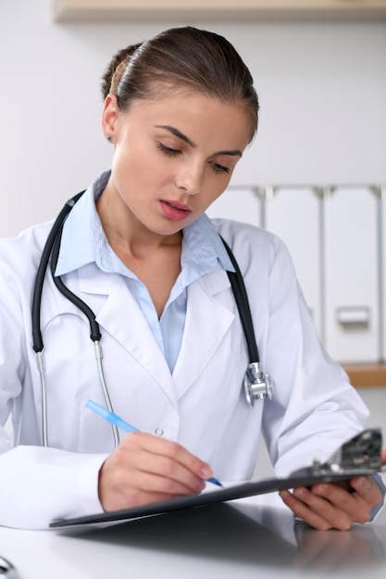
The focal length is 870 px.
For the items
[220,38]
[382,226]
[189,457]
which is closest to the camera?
[189,457]

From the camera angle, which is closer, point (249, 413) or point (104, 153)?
point (249, 413)

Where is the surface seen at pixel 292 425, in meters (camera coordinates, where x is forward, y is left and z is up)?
(1.42, -0.16, -0.22)

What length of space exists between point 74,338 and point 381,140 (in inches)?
64.9

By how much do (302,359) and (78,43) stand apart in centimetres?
151

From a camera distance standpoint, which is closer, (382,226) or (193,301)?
(193,301)

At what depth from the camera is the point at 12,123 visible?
2.60m

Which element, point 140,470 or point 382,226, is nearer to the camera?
point 140,470

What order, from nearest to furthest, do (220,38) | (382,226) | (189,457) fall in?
1. (189,457)
2. (220,38)
3. (382,226)

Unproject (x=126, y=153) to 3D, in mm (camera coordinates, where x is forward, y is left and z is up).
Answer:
(1312, 100, 205)

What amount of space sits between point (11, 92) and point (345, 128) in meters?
1.02

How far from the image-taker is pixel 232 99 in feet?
4.22

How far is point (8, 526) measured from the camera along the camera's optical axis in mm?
1062

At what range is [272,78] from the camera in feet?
8.75

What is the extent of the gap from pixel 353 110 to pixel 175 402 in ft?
5.30

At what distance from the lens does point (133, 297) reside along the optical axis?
4.62 ft

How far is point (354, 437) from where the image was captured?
873 mm

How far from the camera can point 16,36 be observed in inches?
102

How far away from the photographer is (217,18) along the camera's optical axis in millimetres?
2590

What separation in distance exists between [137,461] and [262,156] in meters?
1.81

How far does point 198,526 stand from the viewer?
1.06 meters

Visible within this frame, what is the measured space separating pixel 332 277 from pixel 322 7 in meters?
0.77

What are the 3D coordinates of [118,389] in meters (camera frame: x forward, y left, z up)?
(1.34, 0.12, -0.15)
